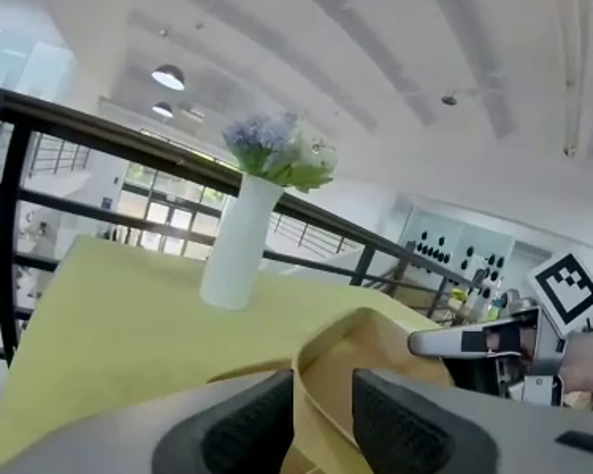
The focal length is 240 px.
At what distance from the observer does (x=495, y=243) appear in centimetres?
404.3

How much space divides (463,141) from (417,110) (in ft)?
3.40

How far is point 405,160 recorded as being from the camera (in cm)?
448.7

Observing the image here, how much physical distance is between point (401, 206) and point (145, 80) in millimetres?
6567

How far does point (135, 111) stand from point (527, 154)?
793.7 cm

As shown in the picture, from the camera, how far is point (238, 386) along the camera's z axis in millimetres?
87

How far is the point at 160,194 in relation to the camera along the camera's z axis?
226.04 inches

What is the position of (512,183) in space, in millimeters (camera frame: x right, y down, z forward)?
(3377, -922, 2863)

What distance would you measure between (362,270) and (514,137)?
402.7 cm

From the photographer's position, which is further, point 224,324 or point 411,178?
point 411,178

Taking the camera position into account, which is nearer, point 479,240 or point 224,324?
point 224,324

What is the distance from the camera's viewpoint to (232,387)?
3.35 inches

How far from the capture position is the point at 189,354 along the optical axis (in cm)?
26.5

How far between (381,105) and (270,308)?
4.91 metres

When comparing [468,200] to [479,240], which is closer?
[468,200]

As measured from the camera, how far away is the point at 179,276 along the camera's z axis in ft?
1.54

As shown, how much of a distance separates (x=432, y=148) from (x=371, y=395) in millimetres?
5091

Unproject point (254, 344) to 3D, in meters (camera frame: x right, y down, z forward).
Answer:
(-0.066, 0.161, 0.339)

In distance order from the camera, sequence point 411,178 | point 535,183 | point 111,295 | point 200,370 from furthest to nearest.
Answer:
point 411,178 > point 535,183 > point 111,295 > point 200,370

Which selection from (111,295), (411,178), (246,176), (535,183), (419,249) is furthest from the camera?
(419,249)

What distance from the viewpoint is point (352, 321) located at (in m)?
0.23

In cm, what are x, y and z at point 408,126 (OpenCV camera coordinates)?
(226.7, -235.9, 442.6)

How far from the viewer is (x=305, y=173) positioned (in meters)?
0.40
